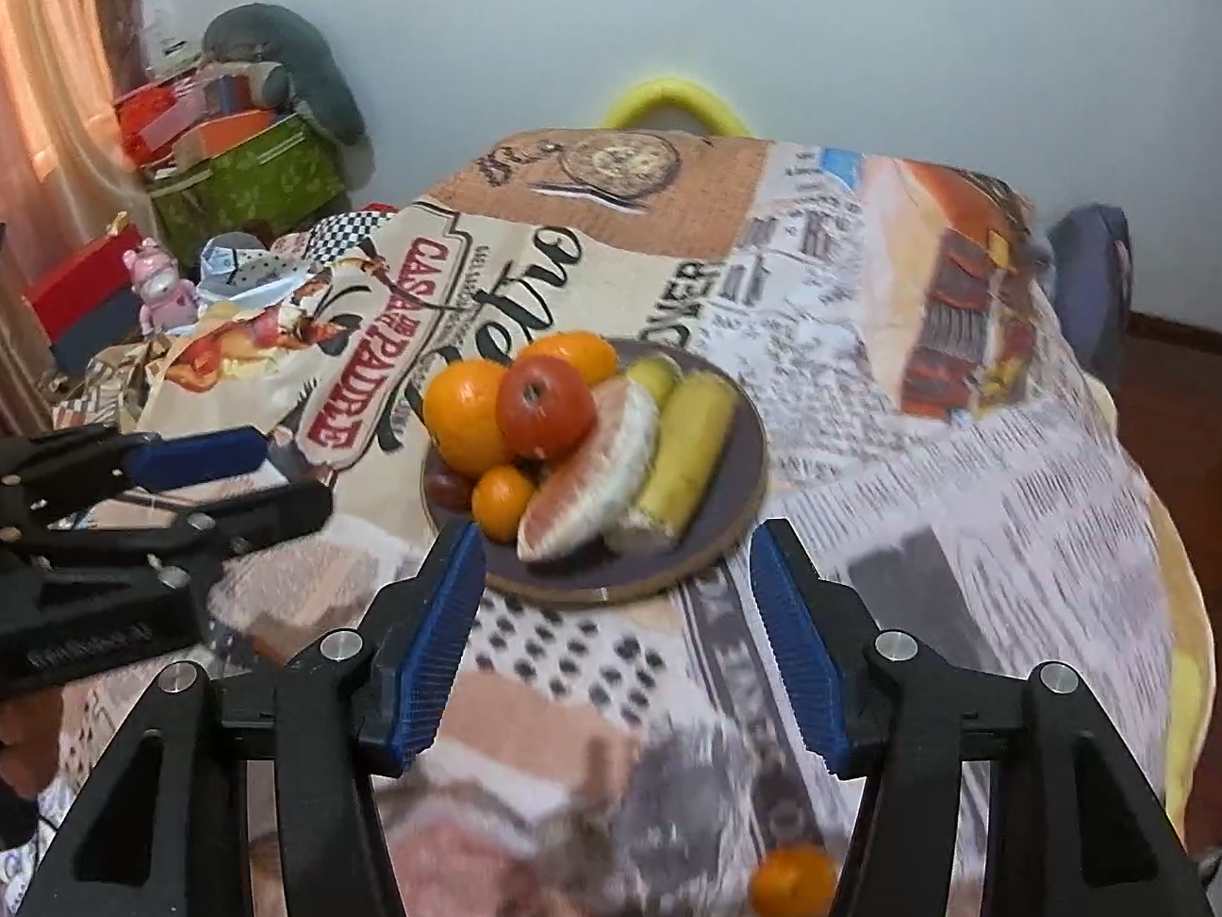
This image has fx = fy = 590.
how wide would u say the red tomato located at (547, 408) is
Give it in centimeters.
4.7 centimeters

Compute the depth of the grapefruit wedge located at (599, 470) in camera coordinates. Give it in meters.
0.262 meters

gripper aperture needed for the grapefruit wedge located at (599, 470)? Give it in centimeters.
3.7 centimeters

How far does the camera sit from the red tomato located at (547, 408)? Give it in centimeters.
26.5 centimeters

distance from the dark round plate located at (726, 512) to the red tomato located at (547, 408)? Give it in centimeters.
10.3 centimeters

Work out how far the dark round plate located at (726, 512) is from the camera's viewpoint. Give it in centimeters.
28.5 centimeters

